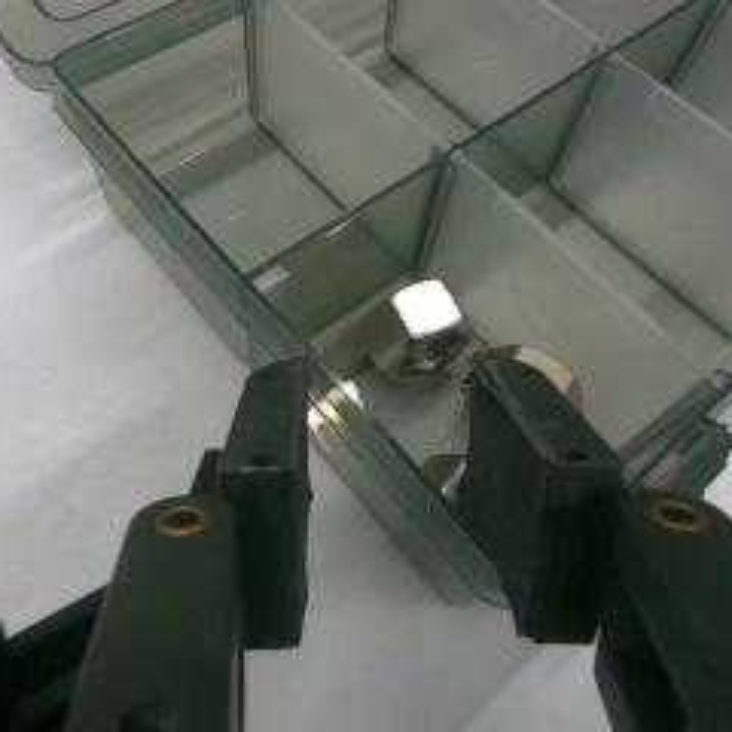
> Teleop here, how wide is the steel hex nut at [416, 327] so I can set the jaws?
roughly 2.0 cm
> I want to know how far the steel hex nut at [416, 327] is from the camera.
Around 12.3 cm.
